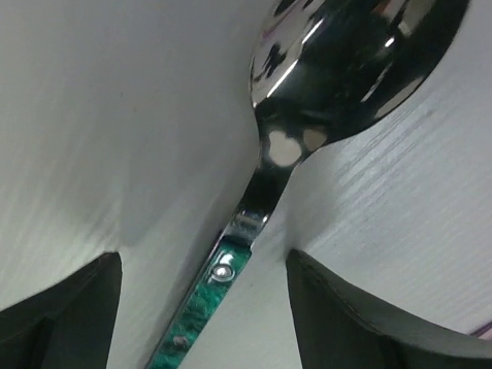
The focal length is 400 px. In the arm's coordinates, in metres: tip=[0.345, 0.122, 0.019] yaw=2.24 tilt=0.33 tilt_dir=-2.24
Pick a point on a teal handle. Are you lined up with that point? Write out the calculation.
Teal handle: pixel (221, 270)
Spot straight below the gripper: (202, 261)
Error right in the picture ~ 0.007 m
Error up in the picture ~ 0.002 m
Picture right, in the arm's axes = (cos(yaw), sin(yaw)) = (cos(2.24), sin(2.24)) = (-0.620, 0.784)
Picture up, in the arm's axes = (-sin(yaw), cos(yaw)) = (-0.784, -0.620)
Move = error right * picture right + error up * picture up = 0.007 * (-0.620, 0.784) + 0.002 * (-0.784, -0.620) = (-0.006, 0.004) m
Target = tip + move = (0.345, 0.122) + (-0.006, 0.004) = (0.339, 0.126) m
Distance to move = sqrt((-0.006)**2 + 0.004**2) = 0.007 m
Lined up (within 0.02 m)? 0.007 < 0.02, so yes
